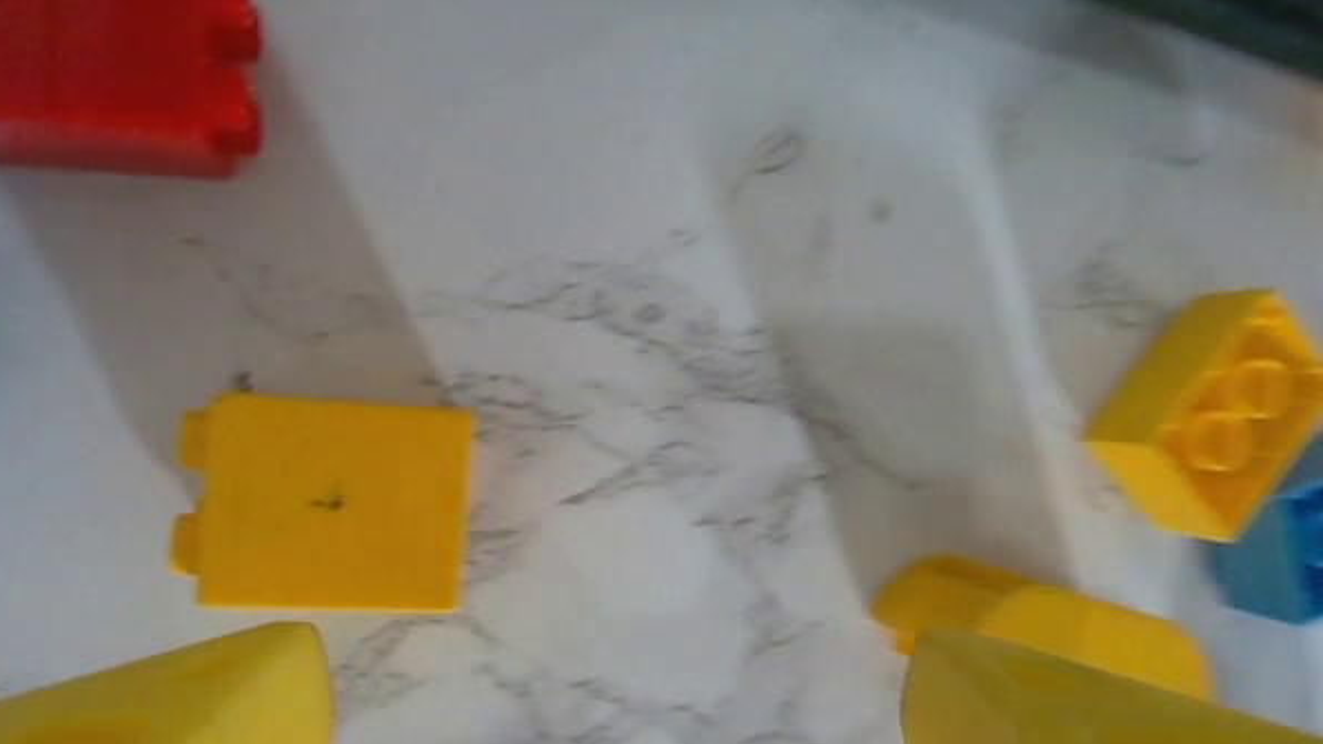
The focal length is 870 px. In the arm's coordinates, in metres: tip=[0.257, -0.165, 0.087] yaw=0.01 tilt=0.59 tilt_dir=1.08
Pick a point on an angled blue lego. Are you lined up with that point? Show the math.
Angled blue lego: at (1270, 571)
Where the gripper would land: (500, 550)
Error right in the image ≈ 0.174 m
Error up in the image ≈ -0.010 m
Image right, in the arm's axes = (cos(yaw), sin(yaw)) = (cos(0.01), sin(0.01)) = (1.000, 0.010)
Image up, in the arm's axes = (-sin(yaw), cos(yaw)) = (-0.010, 1.000)
Move = error right × image right + error up × image up = 0.174 × (1.000, 0.010) + (-0.010) × (-0.010, 1.000) = (0.174, -0.008) m
New position = tip + move = (0.257, -0.165) + (0.174, -0.008) = (0.431, -0.173) m
Length of the move = √(0.174² + (-0.008)²) = 0.174 m
Lined up (within 0.02 m)? 0.174 ≥ 0.02, so no
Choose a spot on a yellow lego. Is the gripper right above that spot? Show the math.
Yellow lego: at (334, 500)
Where the gripper would land: (500, 550)
Error right in the image ≈ -0.031 m
Error up in the image ≈ 0.014 m
Image right, in the arm's axes = (cos(yaw), sin(yaw)) = (cos(0.01), sin(0.01)) = (1.000, 0.010)
Image up, in the arm's axes = (-sin(yaw), cos(yaw)) = (-0.010, 1.000)
Move = error right × image right + error up × image up = -0.031 × (1.000, 0.010) + 0.014 × (-0.010, 1.000) = (-0.031, 0.014) m
New position = tip + move = (0.257, -0.165) + (-0.031, 0.014) = (0.226, -0.151) m
Length of the move = √((-0.031)² + 0.014²) = 0.034 m
Lined up (within 0.02 m)? 0.034 ≥ 0.02, so no
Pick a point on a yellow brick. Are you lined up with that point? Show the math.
Yellow brick: at (1217, 407)
Where the gripper would land: (500, 550)
Error right in the image ≈ 0.155 m
Error up in the image ≈ 0.028 m
Image right, in the arm's axes = (cos(yaw), sin(yaw)) = (cos(0.01), sin(0.01)) = (1.000, 0.010)
Image up, in the arm's axes = (-sin(yaw), cos(yaw)) = (-0.010, 1.000)
Move = error right × image right + error up × image up = 0.155 × (1.000, 0.010) + 0.028 × (-0.010, 1.000) = (0.155, 0.030) m
New position = tip + move = (0.257, -0.165) + (0.155, 0.030) = (0.412, -0.135) m
Length of the move = √(0.155² + 0.030²) = 0.158 m
Lined up (within 0.02 m)? 0.158 ≥ 0.02, so no
